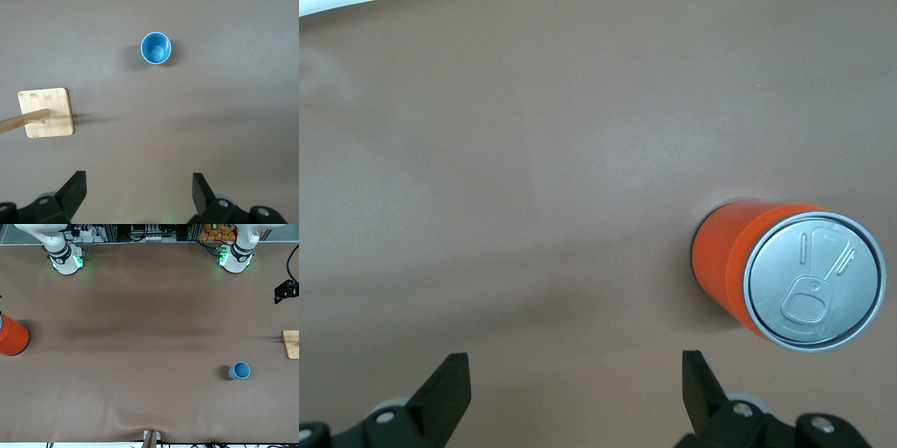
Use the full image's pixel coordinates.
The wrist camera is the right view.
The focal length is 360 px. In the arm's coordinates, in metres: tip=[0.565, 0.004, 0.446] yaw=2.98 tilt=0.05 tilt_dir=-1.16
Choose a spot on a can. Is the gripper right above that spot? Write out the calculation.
Can: at (785, 276)
Going straight down, the gripper lands at: (598, 241)
Gap right in the image ~ 0.218 m
Gap up in the image ~ -0.019 m
Image right, in the arm's axes = (cos(yaw), sin(yaw)) = (cos(2.98), sin(2.98)) = (-0.987, 0.161)
Image up, in the arm's axes = (-sin(yaw), cos(yaw)) = (-0.161, -0.987)
Move = gap right * image right + gap up * image up = 0.218 * (-0.987, 0.161) + (-0.019) * (-0.161, -0.987) = (-0.212, 0.054) m
Target = tip + move = (0.565, 0.004) + (-0.212, 0.054) = (0.353, 0.058) m
Distance to move = sqrt((-0.212)**2 + 0.054**2) = 0.219 m
Lined up (within 0.02 m)? 0.219 >= 0.02, so no
